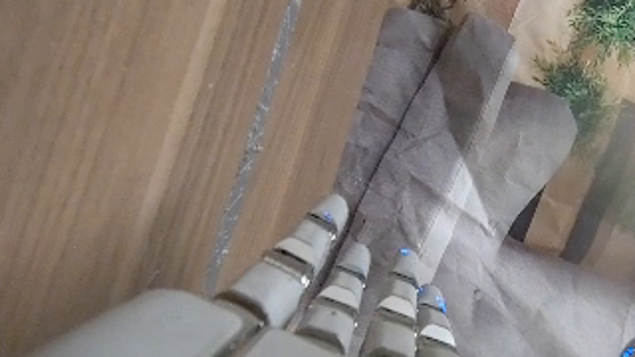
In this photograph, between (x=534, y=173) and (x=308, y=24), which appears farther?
(x=534, y=173)

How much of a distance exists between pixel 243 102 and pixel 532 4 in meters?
0.421

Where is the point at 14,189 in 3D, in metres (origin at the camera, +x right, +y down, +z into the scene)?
(-0.082, 0.005, 0.150)

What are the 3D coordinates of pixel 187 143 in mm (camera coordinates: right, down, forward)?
(-56, -13, 228)

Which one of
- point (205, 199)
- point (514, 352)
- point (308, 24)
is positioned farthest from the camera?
point (514, 352)

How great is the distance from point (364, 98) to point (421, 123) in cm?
7.7

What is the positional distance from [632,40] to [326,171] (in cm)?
40.4

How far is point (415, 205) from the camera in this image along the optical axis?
531 mm

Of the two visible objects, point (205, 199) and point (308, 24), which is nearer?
point (205, 199)

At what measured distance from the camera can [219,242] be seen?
0.285 metres

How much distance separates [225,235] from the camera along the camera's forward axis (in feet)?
0.955

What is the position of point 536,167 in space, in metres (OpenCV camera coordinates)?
(0.267, -0.015, 0.504)

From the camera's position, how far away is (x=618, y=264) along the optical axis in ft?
1.551

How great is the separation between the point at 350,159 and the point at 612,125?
31.7cm

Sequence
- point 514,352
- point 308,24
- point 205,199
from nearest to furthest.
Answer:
point 205,199
point 308,24
point 514,352

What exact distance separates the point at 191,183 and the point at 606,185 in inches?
18.25

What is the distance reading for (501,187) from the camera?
20.64 inches

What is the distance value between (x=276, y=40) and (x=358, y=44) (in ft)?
0.690

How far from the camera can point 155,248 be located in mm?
223

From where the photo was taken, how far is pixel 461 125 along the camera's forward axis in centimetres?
54.7

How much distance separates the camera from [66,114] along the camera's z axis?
0.531 feet

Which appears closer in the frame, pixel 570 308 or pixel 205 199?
pixel 205 199

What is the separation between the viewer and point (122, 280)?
20.5cm
